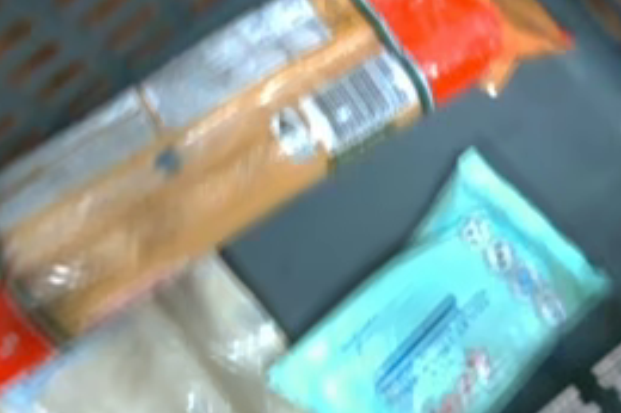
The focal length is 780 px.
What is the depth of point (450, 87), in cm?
33.8
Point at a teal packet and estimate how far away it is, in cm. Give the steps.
Pixel: (419, 356)
Edge pixels: (375, 273), (511, 394)
Apparent size = sqrt((511 - 375)^2 + (394 - 273)^2) = 182 px
True size ≈ 7.8 cm
Depth = focal length * true size / apparent size = 780 * 7.8 / 182 = 33.4 cm
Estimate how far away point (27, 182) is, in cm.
32.0
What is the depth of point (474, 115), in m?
0.36
